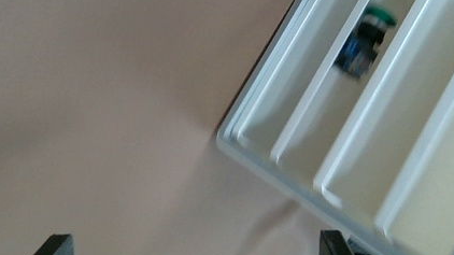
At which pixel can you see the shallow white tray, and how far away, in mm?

329,62, 454 mm

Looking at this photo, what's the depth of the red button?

not in the image

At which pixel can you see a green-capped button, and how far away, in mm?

365,41, 445 mm

